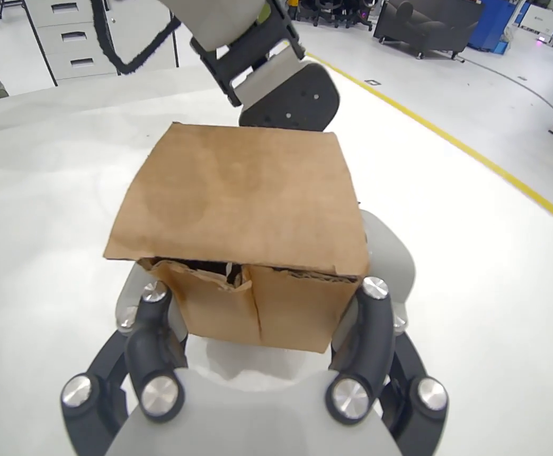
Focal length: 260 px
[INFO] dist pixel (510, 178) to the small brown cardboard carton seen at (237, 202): 217 centimetres
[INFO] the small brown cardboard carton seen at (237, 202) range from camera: 9 centimetres
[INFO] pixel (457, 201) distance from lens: 26 centimetres
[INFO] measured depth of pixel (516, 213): 26 centimetres
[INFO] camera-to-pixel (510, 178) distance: 160 centimetres
